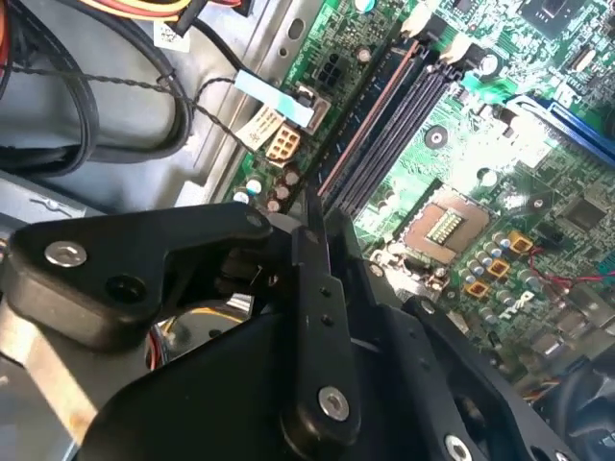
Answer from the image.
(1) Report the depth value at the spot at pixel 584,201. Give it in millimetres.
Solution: Looks like 210mm.
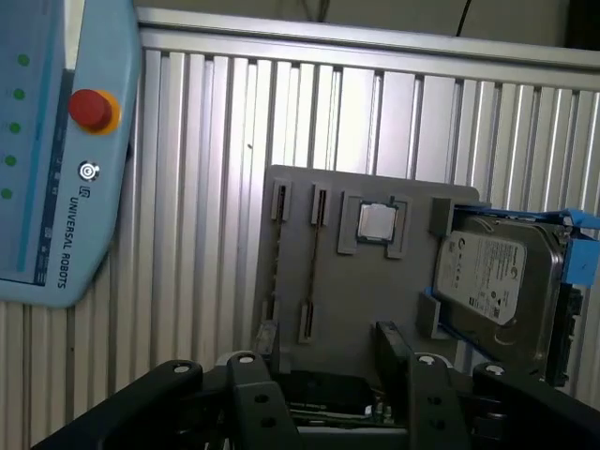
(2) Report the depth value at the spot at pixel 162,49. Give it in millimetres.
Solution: Looks like 334mm.
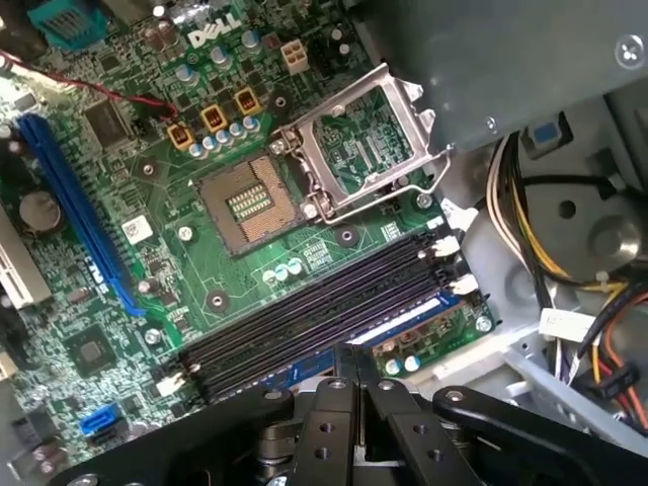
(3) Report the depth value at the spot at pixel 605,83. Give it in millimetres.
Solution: Looks like 84mm.
